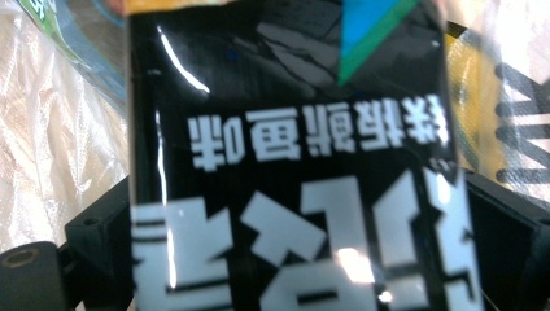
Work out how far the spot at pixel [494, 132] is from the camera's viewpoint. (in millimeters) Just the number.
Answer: 120
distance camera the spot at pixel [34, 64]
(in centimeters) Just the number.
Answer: 12.0
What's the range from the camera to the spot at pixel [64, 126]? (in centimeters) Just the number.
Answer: 12.4
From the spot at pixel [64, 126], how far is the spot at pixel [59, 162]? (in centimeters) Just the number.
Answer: 1.6
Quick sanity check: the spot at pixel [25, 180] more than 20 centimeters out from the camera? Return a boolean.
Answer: false
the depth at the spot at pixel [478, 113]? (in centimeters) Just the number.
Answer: 12.4
